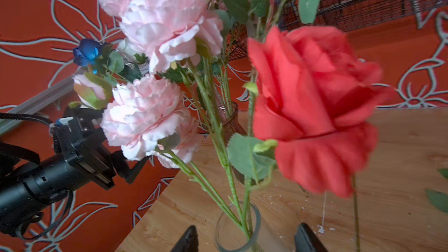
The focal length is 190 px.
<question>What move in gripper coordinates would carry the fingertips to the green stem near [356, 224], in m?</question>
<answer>right by 0.211 metres / down by 0.233 metres / forward by 0.179 metres</answer>
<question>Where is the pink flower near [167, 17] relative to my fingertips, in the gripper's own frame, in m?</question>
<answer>left by 0.053 metres / up by 0.091 metres / forward by 0.086 metres</answer>
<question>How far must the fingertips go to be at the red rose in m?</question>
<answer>0.071 metres</answer>
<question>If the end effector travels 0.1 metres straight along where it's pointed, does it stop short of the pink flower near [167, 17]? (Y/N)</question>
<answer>N</answer>
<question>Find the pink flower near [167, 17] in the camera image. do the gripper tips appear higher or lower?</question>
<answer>lower</answer>
